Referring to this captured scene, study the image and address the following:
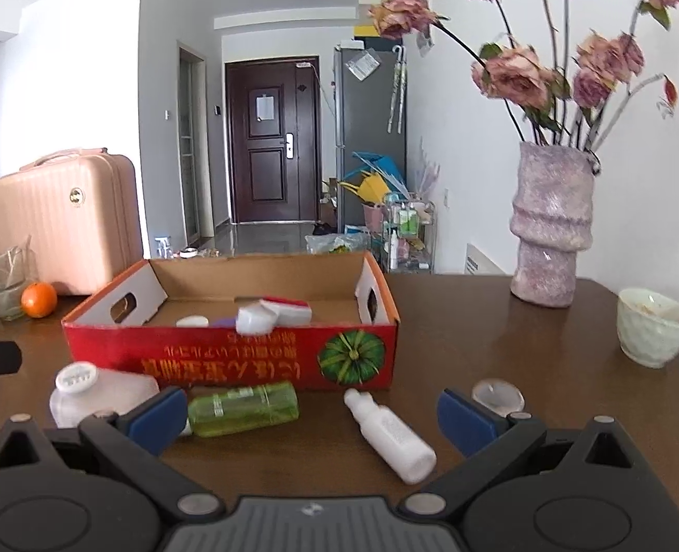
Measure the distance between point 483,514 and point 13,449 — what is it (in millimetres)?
96

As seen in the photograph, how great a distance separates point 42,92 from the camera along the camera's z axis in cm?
222.3

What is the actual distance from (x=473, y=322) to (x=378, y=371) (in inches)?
8.18

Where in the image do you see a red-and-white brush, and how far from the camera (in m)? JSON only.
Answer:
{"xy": [294, 313], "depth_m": 0.366}

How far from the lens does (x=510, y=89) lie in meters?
0.360

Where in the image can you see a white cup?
[652,327]

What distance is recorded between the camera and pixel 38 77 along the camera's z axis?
7.134 feet

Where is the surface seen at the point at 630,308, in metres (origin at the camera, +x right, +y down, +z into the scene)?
(0.347, 0.032, 0.361)

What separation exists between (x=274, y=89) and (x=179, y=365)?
4732mm

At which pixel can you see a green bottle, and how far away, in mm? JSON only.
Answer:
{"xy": [242, 409], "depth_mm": 279}

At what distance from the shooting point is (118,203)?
549 mm

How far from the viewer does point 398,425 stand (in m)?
0.262

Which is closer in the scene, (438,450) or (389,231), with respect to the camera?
(438,450)

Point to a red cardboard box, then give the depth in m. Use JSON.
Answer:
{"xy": [229, 355], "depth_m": 0.326}

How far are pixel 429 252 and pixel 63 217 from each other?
1.878m

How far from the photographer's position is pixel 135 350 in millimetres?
321

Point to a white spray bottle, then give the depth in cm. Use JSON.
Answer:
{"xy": [391, 435], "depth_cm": 25.3}

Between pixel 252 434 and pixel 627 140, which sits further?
pixel 627 140

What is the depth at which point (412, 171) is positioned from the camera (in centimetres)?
270.4

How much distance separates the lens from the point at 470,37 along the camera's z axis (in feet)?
4.322

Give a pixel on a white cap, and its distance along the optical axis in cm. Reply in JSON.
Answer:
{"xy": [77, 376], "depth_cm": 25.8}

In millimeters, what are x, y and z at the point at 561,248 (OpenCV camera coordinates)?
(321, -44, 493)

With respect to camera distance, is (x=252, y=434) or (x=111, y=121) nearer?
(x=252, y=434)
